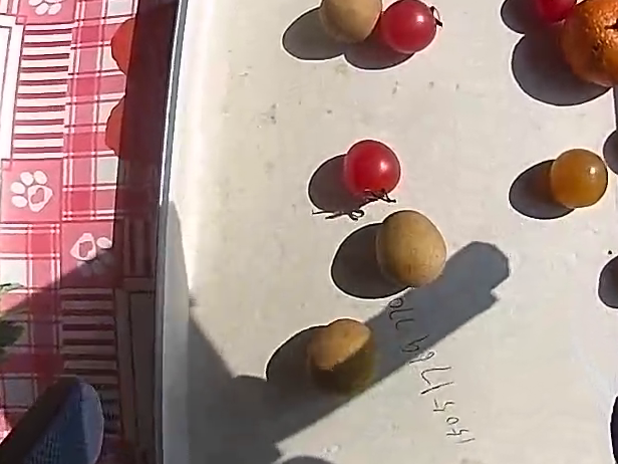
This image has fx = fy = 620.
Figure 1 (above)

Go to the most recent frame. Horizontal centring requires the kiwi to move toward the left.
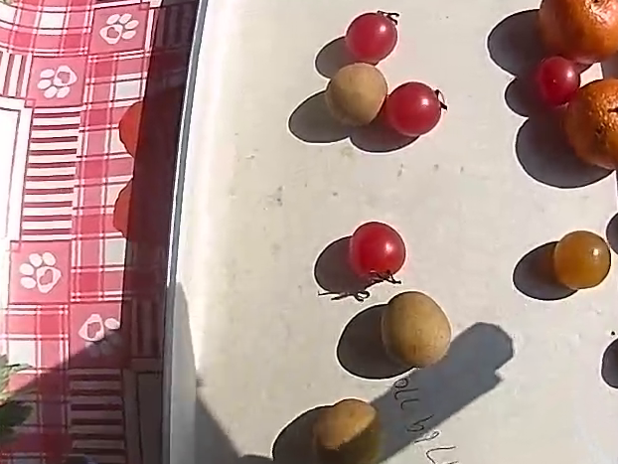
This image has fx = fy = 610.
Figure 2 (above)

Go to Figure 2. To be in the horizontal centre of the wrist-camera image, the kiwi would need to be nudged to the left.
